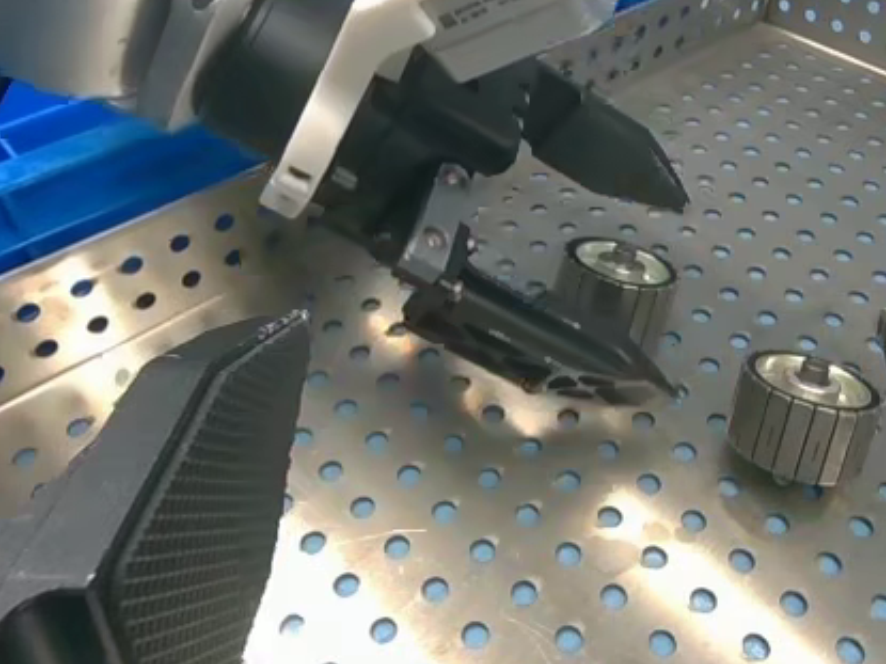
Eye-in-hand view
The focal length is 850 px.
What's the minimum gripper opening that fits around the metal roller near (803, 417)?
A) 20 mm B) 62 mm C) 35 mm D) 107 mm

C

Depth of the metal roller near (803, 417) from the viewer?
A) 210 mm B) 105 mm

A

